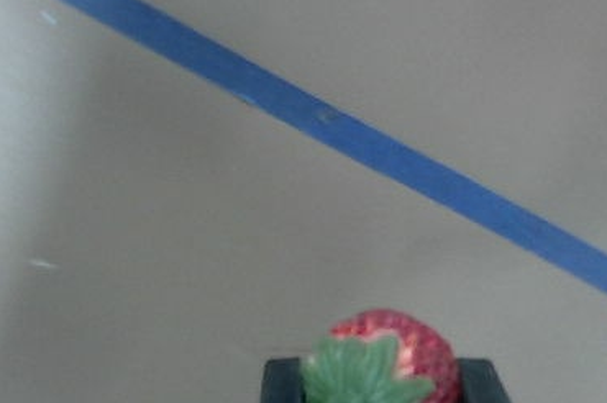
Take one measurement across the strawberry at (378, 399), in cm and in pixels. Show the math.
Actual size ~ 2.8 cm
Edge pixels: (305, 399), (456, 399)
Size in the image = 456 - 305 = 151 px
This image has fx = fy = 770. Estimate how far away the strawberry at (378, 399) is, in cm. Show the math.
Depth = focal length * actual size / size in the image = 770 * 2.8 / 151 = 14.3 cm
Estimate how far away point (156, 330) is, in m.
0.219
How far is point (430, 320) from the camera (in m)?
0.218
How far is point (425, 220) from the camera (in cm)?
20.8
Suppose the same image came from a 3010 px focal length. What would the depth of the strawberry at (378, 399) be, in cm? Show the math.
Depth = focal length * actual size / size in the image = 3010 * 2.8 / 151 = 55.8 cm
